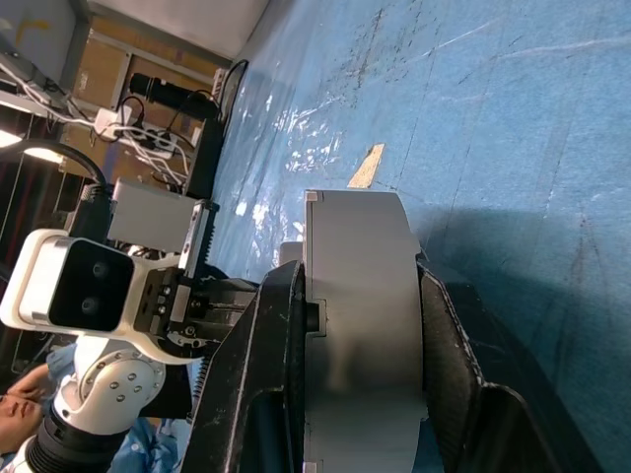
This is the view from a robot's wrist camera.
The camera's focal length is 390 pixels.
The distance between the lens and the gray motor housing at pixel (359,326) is 8.0 centimeters.
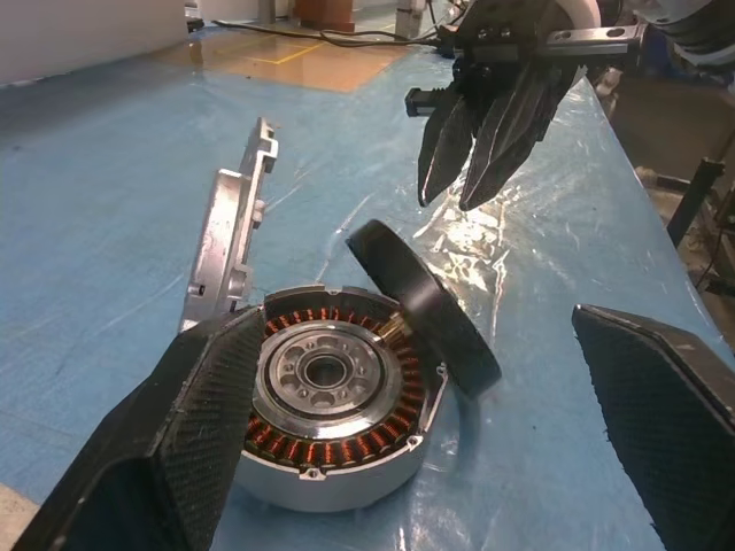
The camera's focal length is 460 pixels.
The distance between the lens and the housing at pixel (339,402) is 16.4 centimeters.
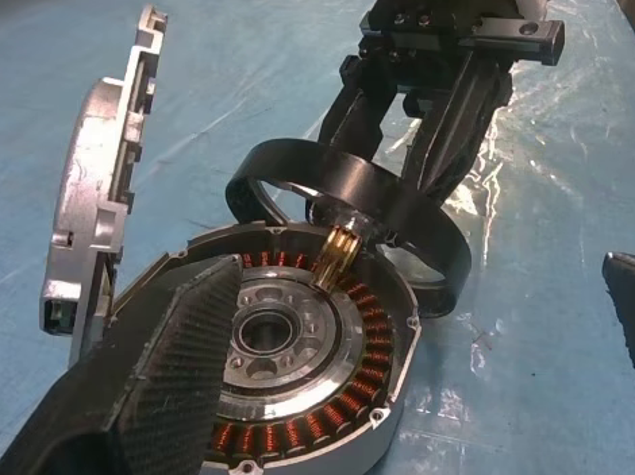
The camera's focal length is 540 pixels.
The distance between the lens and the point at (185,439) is 7.8 centimeters.
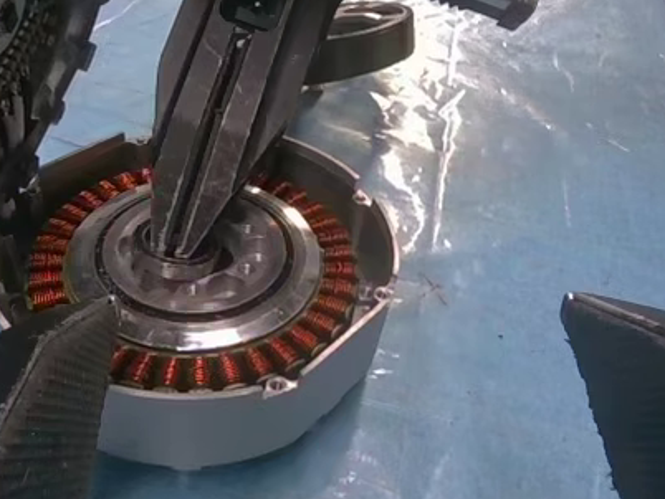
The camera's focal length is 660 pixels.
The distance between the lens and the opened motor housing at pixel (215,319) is 13.7 centimeters.
